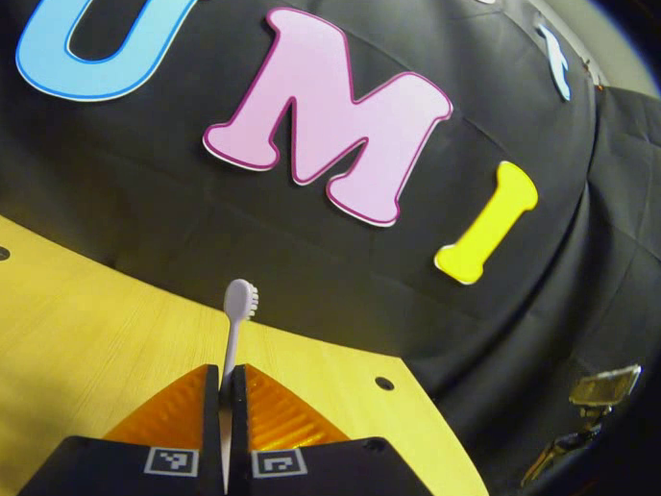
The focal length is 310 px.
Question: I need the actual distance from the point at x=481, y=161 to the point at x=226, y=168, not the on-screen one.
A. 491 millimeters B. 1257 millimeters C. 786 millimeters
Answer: A. 491 millimeters

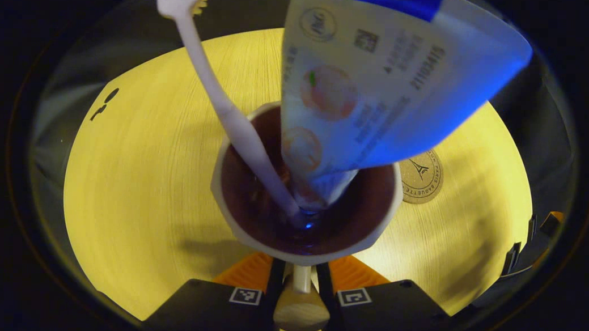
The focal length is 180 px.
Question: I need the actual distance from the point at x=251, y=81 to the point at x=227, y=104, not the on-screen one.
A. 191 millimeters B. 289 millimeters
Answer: A. 191 millimeters

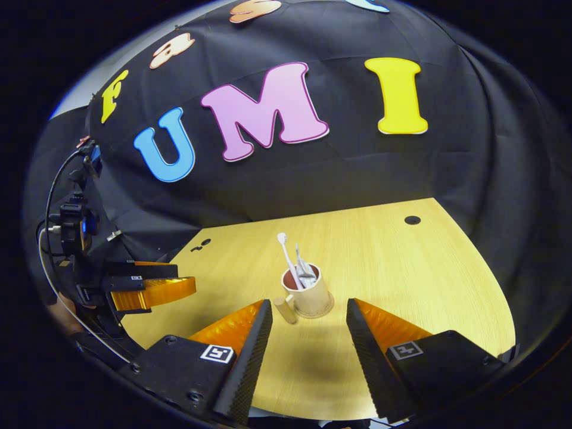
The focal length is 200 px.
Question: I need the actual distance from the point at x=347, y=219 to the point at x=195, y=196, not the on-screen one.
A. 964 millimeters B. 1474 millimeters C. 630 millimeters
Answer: C. 630 millimeters

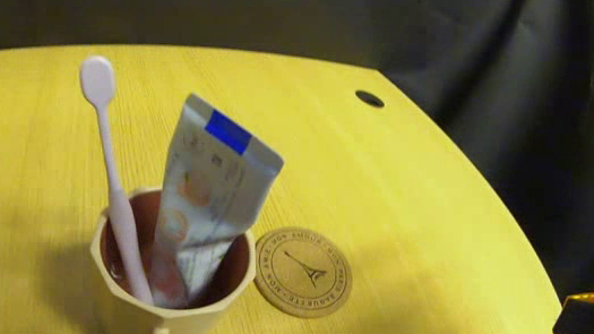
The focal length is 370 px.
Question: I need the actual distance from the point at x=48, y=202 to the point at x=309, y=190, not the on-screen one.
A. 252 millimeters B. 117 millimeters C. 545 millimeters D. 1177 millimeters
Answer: A. 252 millimeters

